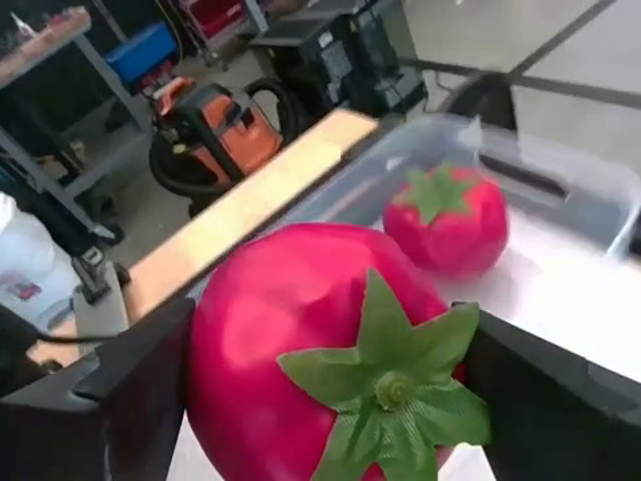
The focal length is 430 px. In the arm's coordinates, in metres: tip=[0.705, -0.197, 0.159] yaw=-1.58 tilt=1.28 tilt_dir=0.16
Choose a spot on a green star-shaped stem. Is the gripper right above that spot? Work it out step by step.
Green star-shaped stem: at (434, 193)
Where the gripper would land: (330, 316)
Offset right in the picture ~ 0.037 m
Offset up in the picture ~ 0.128 m
Picture right, in the arm's axes = (cos(yaw), sin(yaw)) = (cos(-1.58), sin(-1.58)) = (-0.009, -1.000)
Picture up, in the arm's axes = (-sin(yaw), cos(yaw)) = (1.000, -0.009)
Move = offset right * picture right + offset up * picture up = 0.037 * (-0.009, -1.000) + 0.128 * (1.000, -0.009) = (0.128, -0.038) m
Target = tip + move = (0.705, -0.197) + (0.128, -0.038) = (0.833, -0.235) m
Length of the move = sqrt(0.128**2 + (-0.038)**2) = 0.134 m
Lined up (within 0.02 m)? 0.134 >= 0.02, so no
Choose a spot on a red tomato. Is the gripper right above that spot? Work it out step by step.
Red tomato: at (279, 306)
Where the gripper would land: (330, 316)
Offset right in the picture ~ -0.001 m
Offset up in the picture ~ -0.015 m, after correcting for the viewing angle (in raw pixels, the point is above the landing spot)
Picture right, in the arm's axes = (cos(yaw), sin(yaw)) = (cos(-1.58), sin(-1.58)) = (-0.009, -1.000)
Picture up, in the arm's axes = (-sin(yaw), cos(yaw)) = (1.000, -0.009)
Move = offset right * picture right + offset up * picture up = -0.001 * (-0.009, -1.000) + (-0.015) * (1.000, -0.009) = (-0.015, 0.001) m
Target = tip + move = (0.705, -0.197) + (-0.015, 0.001) = (0.690, -0.196) m
Length of the move = sqrt((-0.015)**2 + 0.001**2) = 0.015 m
Lined up (within 0.02 m)? 0.015 < 0.02, so yes
